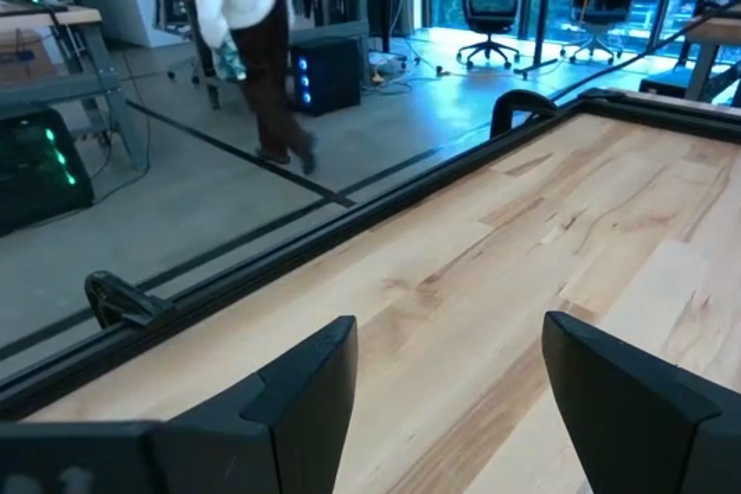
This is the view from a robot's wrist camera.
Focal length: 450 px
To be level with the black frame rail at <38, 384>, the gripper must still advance 5.4 in.
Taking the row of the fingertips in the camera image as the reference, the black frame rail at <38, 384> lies below it.
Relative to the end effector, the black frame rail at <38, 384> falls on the left.
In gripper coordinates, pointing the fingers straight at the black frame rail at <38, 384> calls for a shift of 9.5 in to the left and 4.5 in down.
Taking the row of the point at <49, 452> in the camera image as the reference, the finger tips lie above it.
